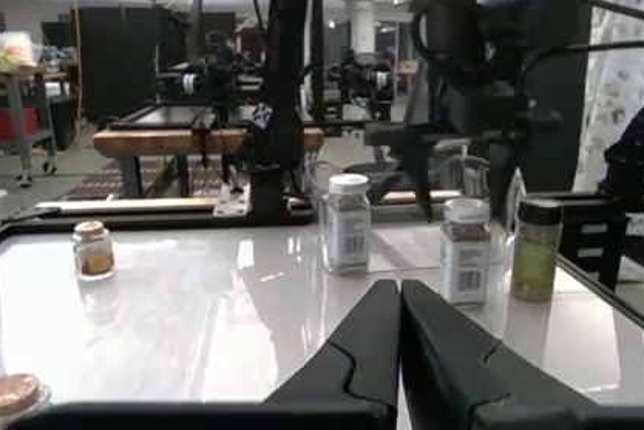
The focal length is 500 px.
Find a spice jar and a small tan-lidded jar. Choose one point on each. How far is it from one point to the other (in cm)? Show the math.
Spice jar: pixel (465, 251), depth ≈ 51.0 cm
Small tan-lidded jar: pixel (94, 246), depth ≈ 57.3 cm
Gap in the image plane ≈ 41.2 cm
Depth gap = 57.3 − 51.0 = 6.3 cm
Distance = √(gap in the image plane² + depth gap²) = √(41.2² + 6.3²) = 41.7 cm
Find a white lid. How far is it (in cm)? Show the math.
Location: (468, 211)
Edges: (444, 211), (488, 211)
Size in pixels = 488 − 444 = 44 px
Actual size ≈ 4.4 cm
Depth = focal length × actual size / size in pixels = 500 × 4.4 / 44 = 50.0 cm
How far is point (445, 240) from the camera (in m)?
0.516
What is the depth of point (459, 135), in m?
0.459
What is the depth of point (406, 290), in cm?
9.9
